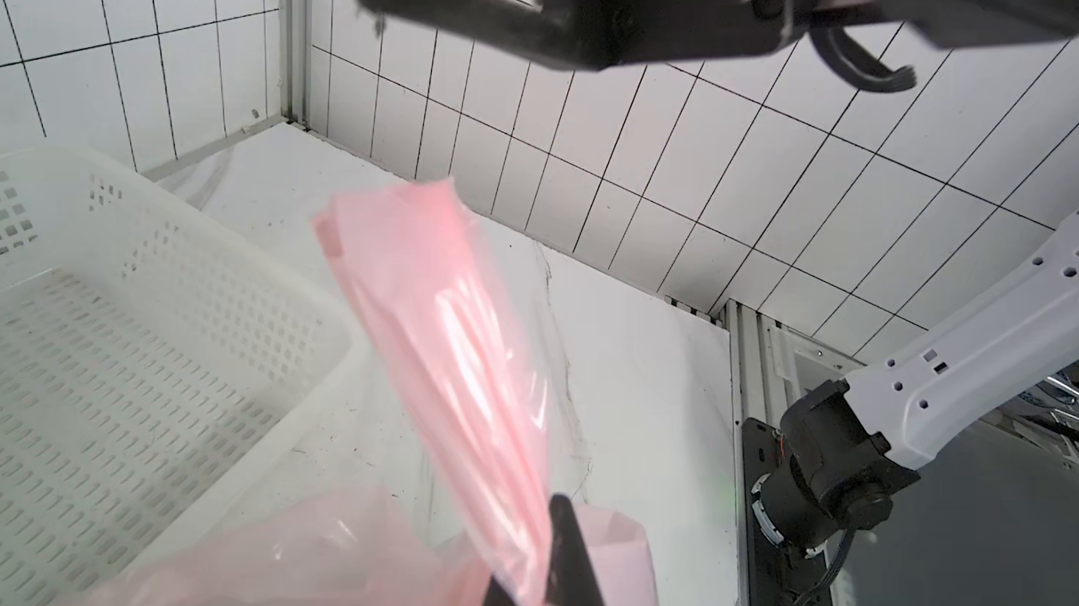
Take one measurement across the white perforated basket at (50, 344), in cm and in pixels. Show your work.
Real size ≈ 30.1 cm
Edge pixels: (82, 151), (82, 590)
Size in the image = 590 - 151 = 439 px
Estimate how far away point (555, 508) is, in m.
0.09
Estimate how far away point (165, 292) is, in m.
0.42
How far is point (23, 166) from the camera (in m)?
0.40
